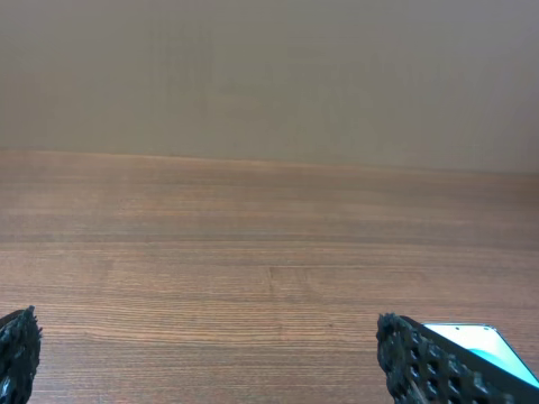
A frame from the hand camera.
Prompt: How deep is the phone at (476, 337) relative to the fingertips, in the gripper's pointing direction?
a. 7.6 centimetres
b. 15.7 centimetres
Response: b

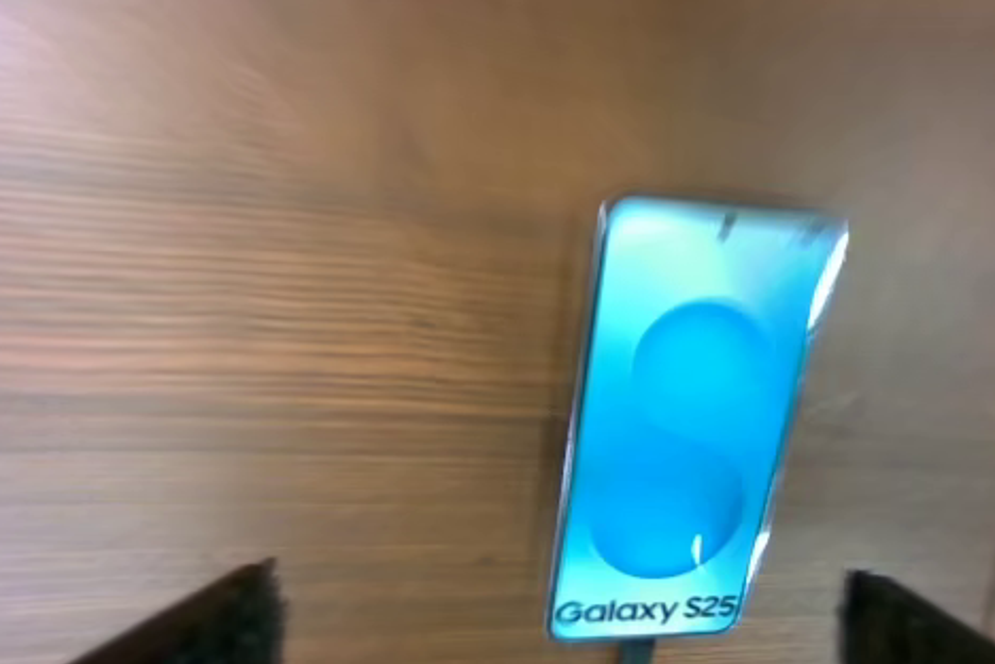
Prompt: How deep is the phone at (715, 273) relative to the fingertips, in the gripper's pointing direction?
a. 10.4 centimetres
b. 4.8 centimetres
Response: a

